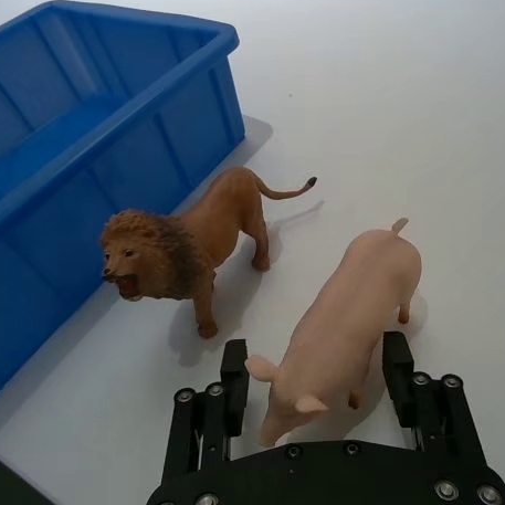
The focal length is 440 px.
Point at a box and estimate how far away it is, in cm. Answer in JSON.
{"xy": [63, 162], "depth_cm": 18.4}
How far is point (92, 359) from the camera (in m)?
0.204
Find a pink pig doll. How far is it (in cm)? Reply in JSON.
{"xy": [349, 307], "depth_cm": 15.7}
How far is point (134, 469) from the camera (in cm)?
17.1
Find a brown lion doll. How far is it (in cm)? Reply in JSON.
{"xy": [189, 241], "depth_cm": 17.0}
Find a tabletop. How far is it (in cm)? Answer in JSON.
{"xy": [504, 140], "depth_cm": 26.6}
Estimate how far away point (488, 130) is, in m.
0.273
